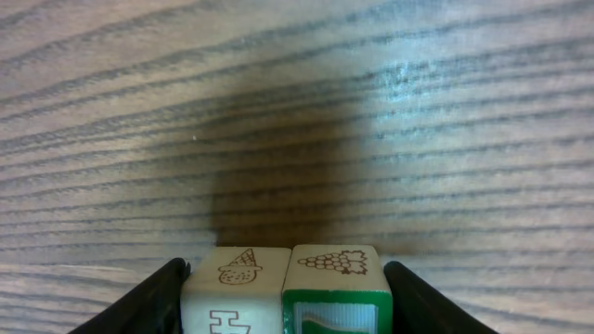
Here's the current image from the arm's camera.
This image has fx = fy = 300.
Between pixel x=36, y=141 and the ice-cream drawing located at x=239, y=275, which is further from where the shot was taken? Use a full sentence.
Of the ice-cream drawing located at x=239, y=275 and pixel x=36, y=141, the one with the larger depth is pixel x=36, y=141.
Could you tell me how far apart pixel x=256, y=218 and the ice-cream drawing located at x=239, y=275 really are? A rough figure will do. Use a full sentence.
The ice-cream drawing located at x=239, y=275 lies at a distance from pixel x=256, y=218 of about 24 mm.
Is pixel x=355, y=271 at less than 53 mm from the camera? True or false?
False.
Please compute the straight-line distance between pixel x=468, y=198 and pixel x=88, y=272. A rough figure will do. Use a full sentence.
The distance separating pixel x=468, y=198 and pixel x=88, y=272 is roughly 152 mm.
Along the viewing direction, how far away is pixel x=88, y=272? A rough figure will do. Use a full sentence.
Pixel x=88, y=272 sits 125 mm from the camera.
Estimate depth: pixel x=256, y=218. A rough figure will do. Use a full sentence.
Pixel x=256, y=218 appears at a camera distance of 114 mm.
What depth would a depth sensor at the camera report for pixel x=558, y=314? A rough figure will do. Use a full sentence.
The camera is separated from pixel x=558, y=314 by 107 mm.
